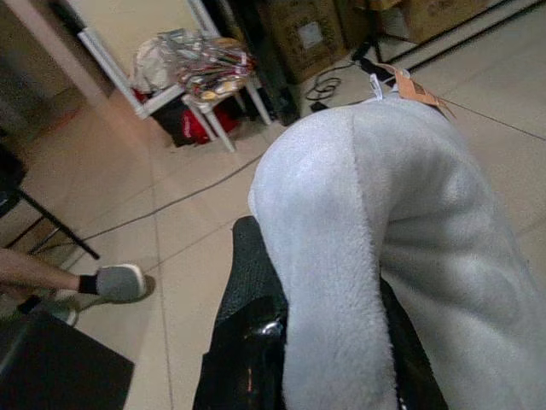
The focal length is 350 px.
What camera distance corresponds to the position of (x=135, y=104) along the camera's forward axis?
1511 millimetres

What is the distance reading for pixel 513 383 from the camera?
0.091 m

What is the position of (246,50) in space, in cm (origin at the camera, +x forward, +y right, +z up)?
(125.6, -10.3, 54.7)

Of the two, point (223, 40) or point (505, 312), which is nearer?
point (505, 312)

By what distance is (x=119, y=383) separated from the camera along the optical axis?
2.924 feet

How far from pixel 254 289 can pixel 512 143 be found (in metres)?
1.035

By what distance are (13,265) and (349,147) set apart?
1.222 metres

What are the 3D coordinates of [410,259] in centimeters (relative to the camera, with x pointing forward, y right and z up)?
(9.8, 3.8, -1.6)

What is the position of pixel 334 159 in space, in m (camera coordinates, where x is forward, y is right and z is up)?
(0.063, 0.011, 0.008)

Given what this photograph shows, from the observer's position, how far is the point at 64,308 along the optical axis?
119.5 centimetres

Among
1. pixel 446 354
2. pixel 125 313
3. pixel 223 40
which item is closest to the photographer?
pixel 446 354

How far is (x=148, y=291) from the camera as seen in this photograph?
1.099m

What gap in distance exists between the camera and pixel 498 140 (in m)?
0.911

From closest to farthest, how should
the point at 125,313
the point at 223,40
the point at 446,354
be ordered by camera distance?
1. the point at 446,354
2. the point at 125,313
3. the point at 223,40

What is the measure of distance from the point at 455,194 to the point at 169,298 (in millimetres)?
1049

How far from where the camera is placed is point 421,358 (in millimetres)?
61

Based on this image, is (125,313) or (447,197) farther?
(125,313)

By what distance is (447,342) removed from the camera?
0.303ft

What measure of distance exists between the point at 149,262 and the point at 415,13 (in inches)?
53.16

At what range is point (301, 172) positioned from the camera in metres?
0.064

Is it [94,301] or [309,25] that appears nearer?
[94,301]

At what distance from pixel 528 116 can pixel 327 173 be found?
1.107 meters

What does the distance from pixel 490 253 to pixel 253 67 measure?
1301 millimetres
